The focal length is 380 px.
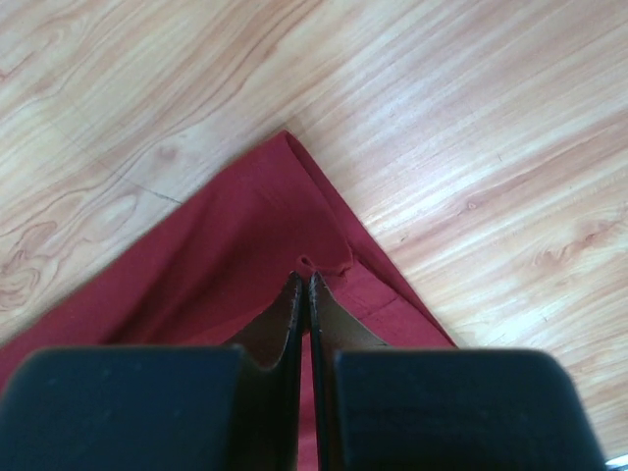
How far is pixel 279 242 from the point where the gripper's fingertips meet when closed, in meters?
0.065

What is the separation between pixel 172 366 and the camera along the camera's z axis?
0.034m

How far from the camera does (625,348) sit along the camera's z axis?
0.799ft

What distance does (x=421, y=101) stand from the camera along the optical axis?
0.587ft

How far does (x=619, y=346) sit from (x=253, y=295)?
0.777ft

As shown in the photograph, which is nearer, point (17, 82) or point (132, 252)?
point (17, 82)

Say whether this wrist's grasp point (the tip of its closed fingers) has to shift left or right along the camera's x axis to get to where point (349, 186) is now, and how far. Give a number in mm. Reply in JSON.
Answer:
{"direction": "right", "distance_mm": 22}

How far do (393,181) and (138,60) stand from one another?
0.135 meters

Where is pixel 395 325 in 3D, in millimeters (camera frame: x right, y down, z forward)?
(53, 56, 233)

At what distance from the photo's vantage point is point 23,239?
0.214m

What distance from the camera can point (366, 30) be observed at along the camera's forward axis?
166 millimetres

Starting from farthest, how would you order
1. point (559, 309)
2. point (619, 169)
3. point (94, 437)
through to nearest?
point (559, 309) > point (619, 169) > point (94, 437)

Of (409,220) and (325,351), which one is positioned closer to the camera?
(325,351)

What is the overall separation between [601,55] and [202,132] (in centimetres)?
18.7

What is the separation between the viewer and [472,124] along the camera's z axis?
0.183 metres

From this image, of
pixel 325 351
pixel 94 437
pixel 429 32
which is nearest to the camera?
pixel 94 437

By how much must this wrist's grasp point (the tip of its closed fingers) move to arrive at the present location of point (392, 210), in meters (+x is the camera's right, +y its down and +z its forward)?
(0.045, -0.033, 0.055)

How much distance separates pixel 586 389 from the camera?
0.260m

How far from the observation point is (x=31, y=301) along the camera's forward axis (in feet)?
0.765

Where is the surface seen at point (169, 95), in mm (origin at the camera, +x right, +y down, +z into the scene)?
(-67, -66, 180)

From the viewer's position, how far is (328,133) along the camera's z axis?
0.612 ft

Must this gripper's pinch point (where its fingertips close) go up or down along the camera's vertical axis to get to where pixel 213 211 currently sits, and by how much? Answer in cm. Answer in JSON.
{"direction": "up", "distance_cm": 3.2}

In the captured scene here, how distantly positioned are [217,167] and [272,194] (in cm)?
3.1

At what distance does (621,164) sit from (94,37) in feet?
0.857

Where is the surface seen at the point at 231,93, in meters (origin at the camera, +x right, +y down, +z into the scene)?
(-0.037, -0.066, 0.179)

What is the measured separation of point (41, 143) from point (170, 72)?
0.257 feet

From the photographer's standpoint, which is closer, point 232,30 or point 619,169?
point 232,30
